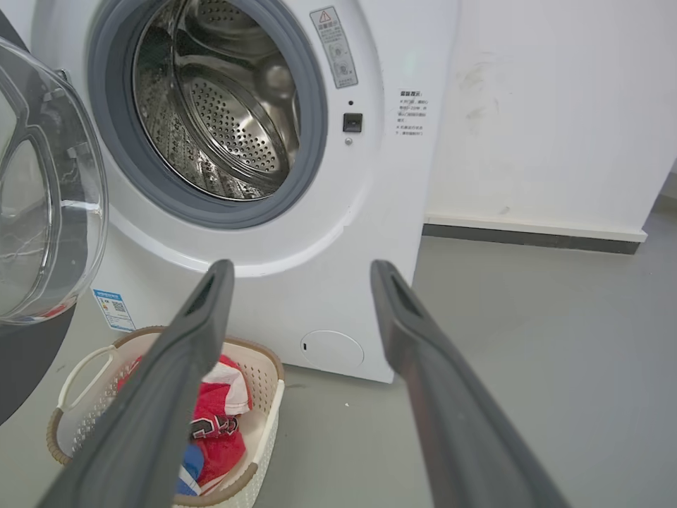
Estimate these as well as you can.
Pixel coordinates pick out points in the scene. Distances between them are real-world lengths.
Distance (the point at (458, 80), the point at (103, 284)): 0.936 metres
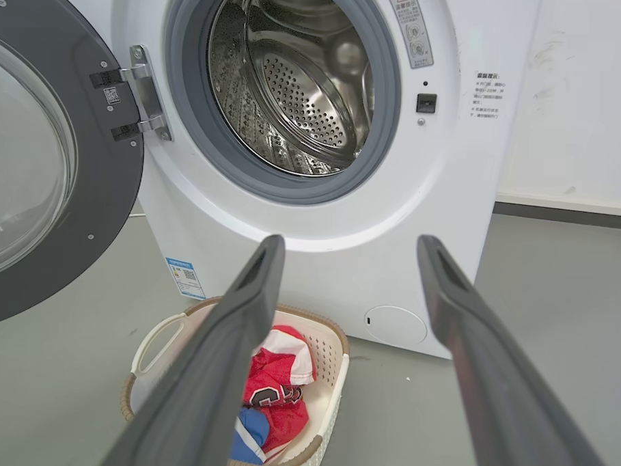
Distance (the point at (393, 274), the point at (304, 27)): 0.579 metres
